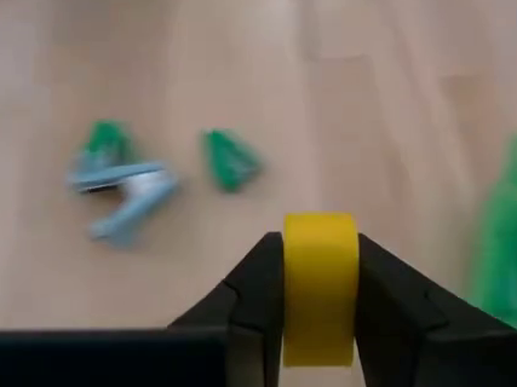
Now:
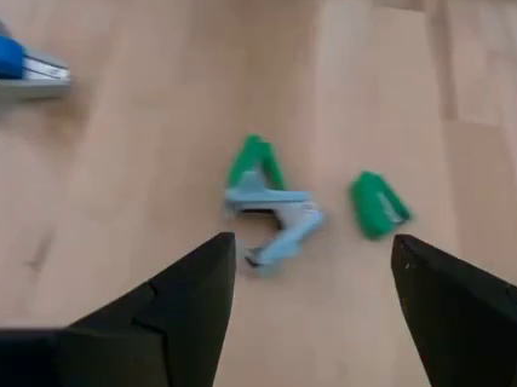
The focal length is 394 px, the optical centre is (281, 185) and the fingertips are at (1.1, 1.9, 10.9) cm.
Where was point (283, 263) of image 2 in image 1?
[134, 231]
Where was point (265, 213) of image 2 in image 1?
[112, 189]
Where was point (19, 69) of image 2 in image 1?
out of view
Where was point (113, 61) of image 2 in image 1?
out of view
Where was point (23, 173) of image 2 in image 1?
out of view
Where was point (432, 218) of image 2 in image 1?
[289, 161]
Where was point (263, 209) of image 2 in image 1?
[108, 186]
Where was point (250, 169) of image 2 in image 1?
[95, 153]
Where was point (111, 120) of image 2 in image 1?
out of view
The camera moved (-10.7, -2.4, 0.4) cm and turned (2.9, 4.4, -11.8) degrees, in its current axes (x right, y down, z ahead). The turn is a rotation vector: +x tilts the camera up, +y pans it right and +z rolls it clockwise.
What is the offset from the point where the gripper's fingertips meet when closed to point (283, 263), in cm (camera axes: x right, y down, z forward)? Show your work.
Match in image 1: (134, 231)
Lens distortion: small
With the camera's turn undone = (134, 231) rotated by (-2.9, -4.4, 11.8) degrees = (89, 218)
Shift in x = 89 - 283 = -194 px
Pixels from centre = 89 - 281 = -192 px
Depth = (focal length · move right - pixels from centre · move ahead) / shift = (394 · (-10.7) - (-192) · 0.4) / (-194) = (-4215.8 - (-76.8)) / (-194) = -4139 / (-194) = 21.3 cm
Right of the camera = (x - centre x) · depth / focal length = (283 - 281) · 21.3 / 394 = 0.1 cm
Down from the camera = (y - centre y) · depth / focal length = (263 - 185) · 21.3 / 394 = 4.2 cm
From the fingertips = (right, down, depth) - fingertips = (0.1, 4.2, 21.3) - (1.1, 1.9, 10.9) = (-1.0, 2.3, 10.4) cm
Is that point where the fingertips would close? no
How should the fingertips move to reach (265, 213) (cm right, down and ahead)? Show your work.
Match in image 1: (112, 189)
Lens distortion: small
With the camera's turn undone = (112, 189) rotated by (-2.9, -4.4, 11.8) degrees = (76, 170)
Shift in x = 76 - 265 = -189 px
Pixels from centre = 76 - 281 = -205 px
Depth = (focal length · move right - pixels from centre · move ahead) / shift = (394 · (-10.7) - (-205) · 0.4) / (-189) = (-4215.8 - (-82)) / (-189) = -4133.8 / (-189) = 21.9 cm
Right of the camera = (x - centre x) · depth / focal length = (265 - 281) · 21.9 / 394 = -0.9 cm
Down from the camera = (y - centre y) · depth / focal length = (213 - 185) · 21.9 / 394 = 1.6 cm
From the fingertips = (right, down, depth) - fingertips = (-0.9, 1.6, 21.9) - (1.1, 1.9, 10.9) = (-2.0, -0.3, 11.0) cm
Is that point where the fingertips would close? no
